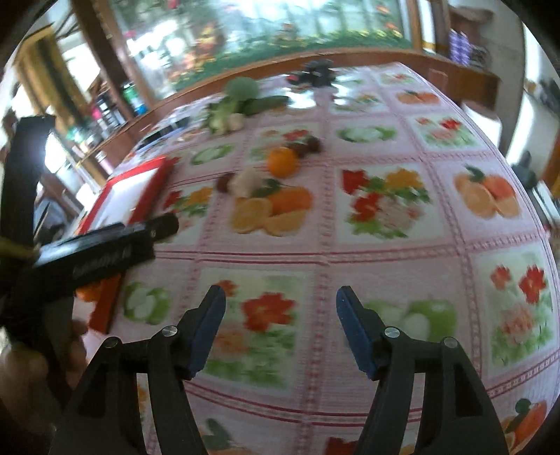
Please compute the straight-line distance between the red-rimmed tray at 138,205 and the dark red fruit at 222,183.
A. 8.5 inches B. 5.1 inches C. 3.1 inches
B
Need depth of the red-rimmed tray at 138,205 from the camera.
A. 9.8 inches B. 6.0 inches C. 3.6 inches
A
Report the depth value at point 223,139.
A. 8.7 inches B. 13.5 inches C. 32.3 inches D. 20.8 inches
B
Find the depth of the dark red fruit at 222,183.
A. 9.3 inches B. 6.1 inches
A
